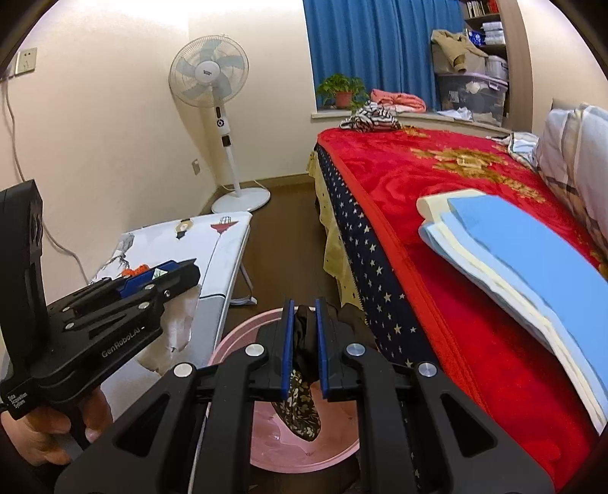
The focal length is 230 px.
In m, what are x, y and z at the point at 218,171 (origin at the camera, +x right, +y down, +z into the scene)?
(-0.614, -0.564, 1.542)

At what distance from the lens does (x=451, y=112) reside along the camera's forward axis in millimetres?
1435

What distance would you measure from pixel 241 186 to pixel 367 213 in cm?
144.6

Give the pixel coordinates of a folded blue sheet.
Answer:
[524,258]

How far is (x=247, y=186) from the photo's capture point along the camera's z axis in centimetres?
161.3

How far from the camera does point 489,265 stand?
6.52 inches

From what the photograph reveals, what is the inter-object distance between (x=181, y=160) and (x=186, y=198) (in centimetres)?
21.4

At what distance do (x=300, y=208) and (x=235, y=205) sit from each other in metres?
0.40

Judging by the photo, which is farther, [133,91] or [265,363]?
[133,91]

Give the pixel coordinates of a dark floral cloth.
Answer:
[302,406]

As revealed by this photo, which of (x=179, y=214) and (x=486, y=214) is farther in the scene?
(x=179, y=214)

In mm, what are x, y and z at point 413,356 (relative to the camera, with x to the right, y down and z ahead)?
(98, 95, 176)

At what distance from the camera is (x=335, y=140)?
0.75m

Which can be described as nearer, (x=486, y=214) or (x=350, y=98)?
(x=486, y=214)

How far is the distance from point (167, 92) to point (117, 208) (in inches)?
28.72

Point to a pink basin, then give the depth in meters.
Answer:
(243, 327), 0.342 meters

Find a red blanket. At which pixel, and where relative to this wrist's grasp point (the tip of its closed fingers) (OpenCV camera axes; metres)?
[436,182], offset (0.240, -0.158, 0.234)

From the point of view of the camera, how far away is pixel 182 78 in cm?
86.3

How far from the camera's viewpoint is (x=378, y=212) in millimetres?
328

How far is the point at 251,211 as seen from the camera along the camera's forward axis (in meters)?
1.37

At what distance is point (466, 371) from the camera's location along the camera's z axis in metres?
0.13
